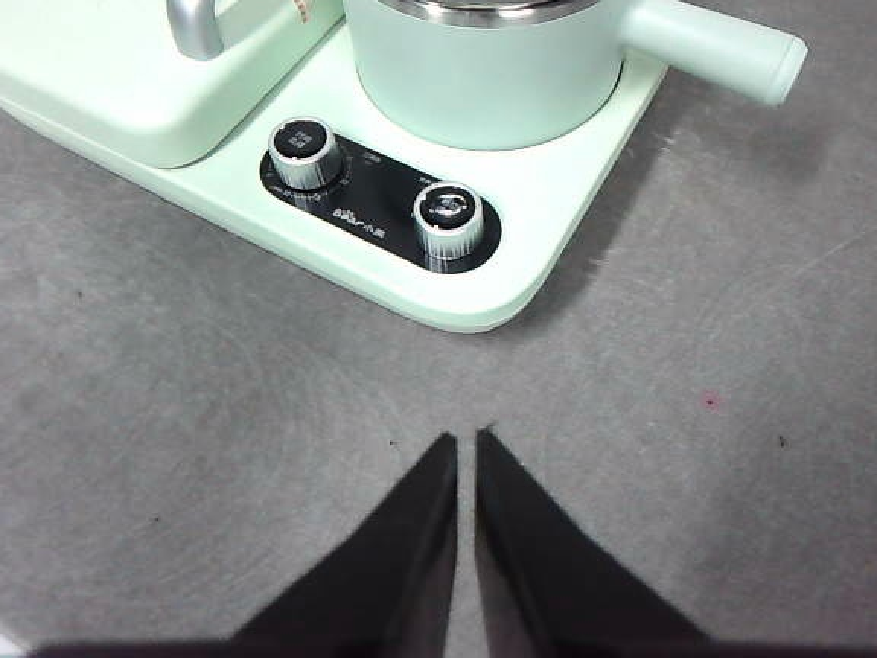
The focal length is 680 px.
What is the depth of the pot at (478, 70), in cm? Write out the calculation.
Real span ≈ 21.0 cm
Edges: (352, 38), (795, 38)
Apparent span = 795 - 352 = 443 px
Depth = focal length * real span / apparent span = 680 * 21.0 / 443 = 32.2 cm
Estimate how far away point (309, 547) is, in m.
0.32
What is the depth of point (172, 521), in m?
0.32
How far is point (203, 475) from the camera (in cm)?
33.4
